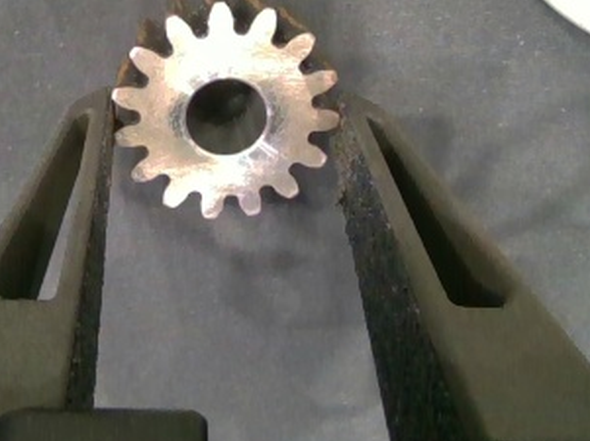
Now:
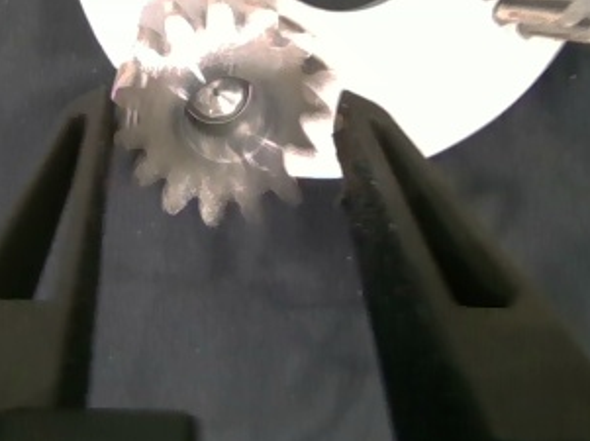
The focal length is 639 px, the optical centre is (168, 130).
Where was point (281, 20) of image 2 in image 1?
moved
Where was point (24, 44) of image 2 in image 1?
out of view
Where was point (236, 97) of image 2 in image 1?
moved
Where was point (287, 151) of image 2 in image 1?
moved
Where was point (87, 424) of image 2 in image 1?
on the gripper
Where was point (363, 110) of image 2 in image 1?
on the gripper
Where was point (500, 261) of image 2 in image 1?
on the gripper
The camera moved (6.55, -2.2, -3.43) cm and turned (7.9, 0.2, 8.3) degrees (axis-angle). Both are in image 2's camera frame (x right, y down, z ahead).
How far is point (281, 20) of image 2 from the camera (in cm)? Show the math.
In image 1: it moved, so can't triangulate
Depth ~ 11.7 cm
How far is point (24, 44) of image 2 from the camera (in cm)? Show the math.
In image 1: out of view, so can't triangulate
Depth ~ 16.5 cm
